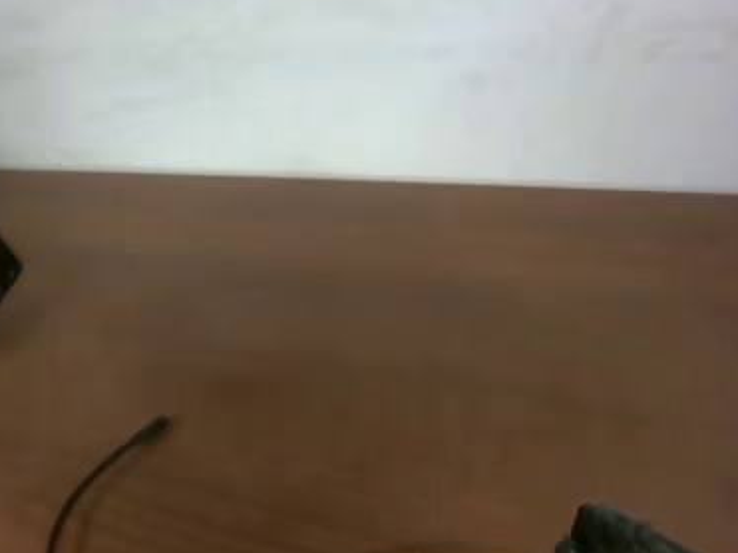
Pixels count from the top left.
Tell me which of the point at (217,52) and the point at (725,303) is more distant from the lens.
the point at (217,52)
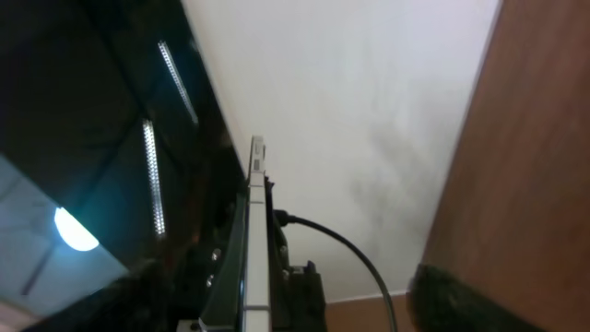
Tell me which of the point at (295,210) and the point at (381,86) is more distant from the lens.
the point at (295,210)
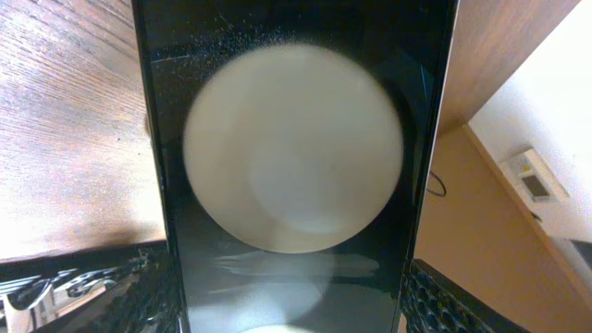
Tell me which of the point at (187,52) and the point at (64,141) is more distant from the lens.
the point at (64,141)
